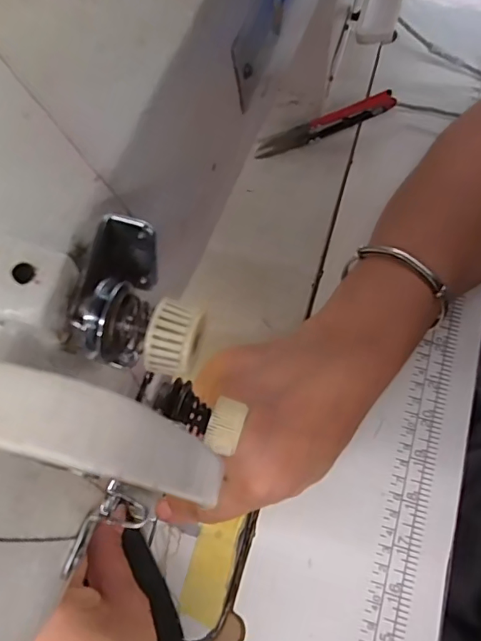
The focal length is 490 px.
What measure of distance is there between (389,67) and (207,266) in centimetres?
22.9

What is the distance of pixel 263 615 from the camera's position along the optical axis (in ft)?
0.865

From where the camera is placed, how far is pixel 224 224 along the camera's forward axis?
352mm

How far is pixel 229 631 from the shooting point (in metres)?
0.260

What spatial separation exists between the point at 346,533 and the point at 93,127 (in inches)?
10.01

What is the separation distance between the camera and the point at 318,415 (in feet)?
0.776

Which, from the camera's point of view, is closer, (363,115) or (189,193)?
(189,193)

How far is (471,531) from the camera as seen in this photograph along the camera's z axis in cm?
38.4

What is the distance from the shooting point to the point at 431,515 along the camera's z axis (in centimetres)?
28.1

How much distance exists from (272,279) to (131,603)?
212 mm

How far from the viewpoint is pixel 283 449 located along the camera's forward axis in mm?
222

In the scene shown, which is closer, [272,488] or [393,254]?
[272,488]

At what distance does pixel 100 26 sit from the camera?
0.114 metres

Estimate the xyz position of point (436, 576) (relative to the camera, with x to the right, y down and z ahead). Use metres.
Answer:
(0.110, 0.144, 0.269)

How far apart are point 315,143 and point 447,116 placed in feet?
0.335

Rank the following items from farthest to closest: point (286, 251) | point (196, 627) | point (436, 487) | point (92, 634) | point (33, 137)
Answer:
point (286, 251), point (436, 487), point (196, 627), point (92, 634), point (33, 137)

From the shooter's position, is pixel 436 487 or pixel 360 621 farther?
pixel 436 487

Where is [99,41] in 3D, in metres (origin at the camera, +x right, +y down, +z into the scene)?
(-0.031, -0.061, 0.113)

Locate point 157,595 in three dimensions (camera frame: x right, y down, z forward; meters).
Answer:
(-0.045, 0.151, 0.264)

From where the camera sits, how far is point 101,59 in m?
0.113

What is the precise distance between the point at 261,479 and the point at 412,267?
14.1 centimetres

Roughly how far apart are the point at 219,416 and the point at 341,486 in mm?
148

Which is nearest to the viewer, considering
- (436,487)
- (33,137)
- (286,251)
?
(33,137)
